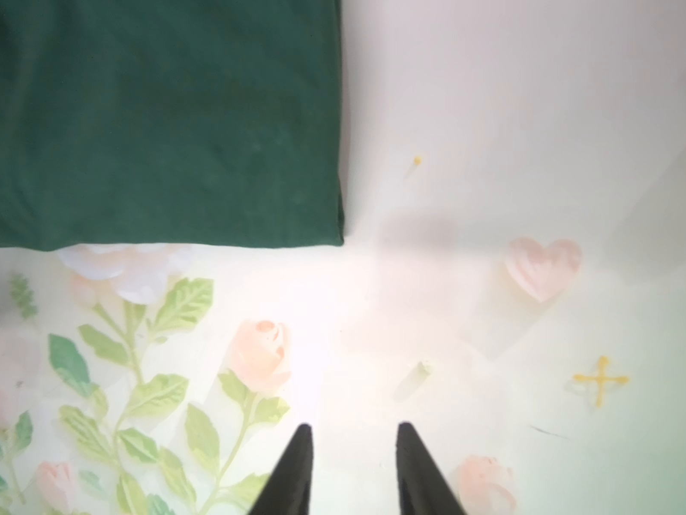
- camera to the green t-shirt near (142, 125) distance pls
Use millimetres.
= 190
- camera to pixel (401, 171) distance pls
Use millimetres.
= 167
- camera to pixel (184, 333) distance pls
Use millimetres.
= 207
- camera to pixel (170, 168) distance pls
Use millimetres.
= 188
